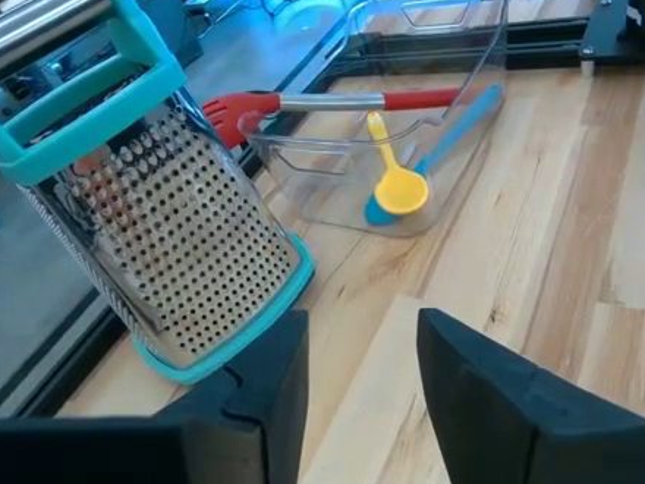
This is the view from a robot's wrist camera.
Input: Which is further off, the blue spoon near (468, 115) or the spot at (373, 283)? Use a full sentence.
Output: Given the blue spoon near (468, 115) and the spot at (373, 283), the farther one from the lens is the blue spoon near (468, 115).
Input: Where along the depth axis is the red slotted spoon near (239, 113), counting from the camera (cm)? No need to be exact. Use a full sentence.
Output: From the viewpoint of this photo, the red slotted spoon near (239, 113) is 43 centimeters away.
Input: What's the distance between the yellow spoon near (395, 178) and the blue spoon near (468, 115) (cm)? No need to be exact. Use a full sentence.
Output: The estimated distance from the blue spoon near (468, 115) to the yellow spoon near (395, 178) is 11 centimeters.
